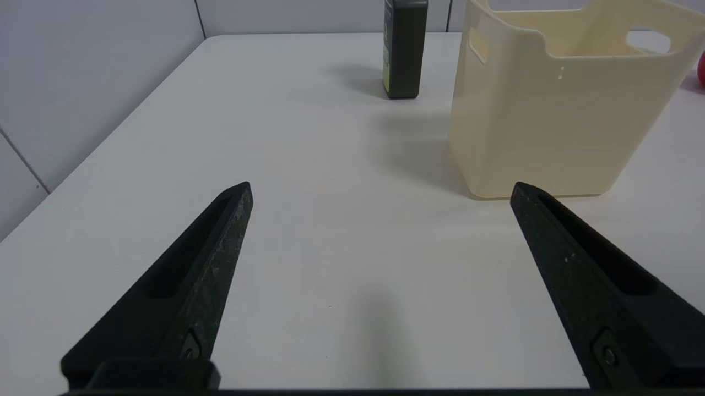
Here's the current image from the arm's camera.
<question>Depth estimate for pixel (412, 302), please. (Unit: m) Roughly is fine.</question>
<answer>About 0.21m.</answer>
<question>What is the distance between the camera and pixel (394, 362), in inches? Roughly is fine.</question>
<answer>About 7in.</answer>
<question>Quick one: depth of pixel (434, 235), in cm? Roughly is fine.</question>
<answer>About 24cm.</answer>
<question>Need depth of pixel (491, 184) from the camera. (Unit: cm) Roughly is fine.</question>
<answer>About 26cm.</answer>
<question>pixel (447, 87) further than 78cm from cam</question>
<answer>No.</answer>
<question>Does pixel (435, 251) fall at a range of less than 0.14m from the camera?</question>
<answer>No.</answer>
